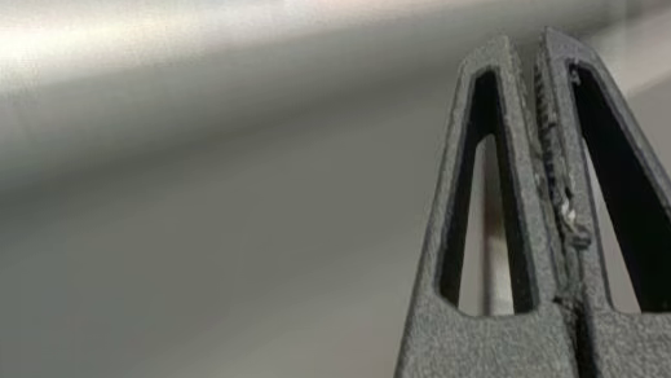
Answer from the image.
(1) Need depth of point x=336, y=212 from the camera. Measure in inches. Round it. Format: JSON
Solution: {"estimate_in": 20}
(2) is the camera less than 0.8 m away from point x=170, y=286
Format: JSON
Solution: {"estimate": true}
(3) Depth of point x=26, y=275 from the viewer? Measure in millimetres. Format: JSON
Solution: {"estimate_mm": 371}
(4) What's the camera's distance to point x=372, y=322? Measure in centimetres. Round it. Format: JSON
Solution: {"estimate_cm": 56}
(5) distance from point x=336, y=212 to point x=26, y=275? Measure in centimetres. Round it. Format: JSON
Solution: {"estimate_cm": 19}
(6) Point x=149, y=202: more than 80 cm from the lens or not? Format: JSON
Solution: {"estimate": false}
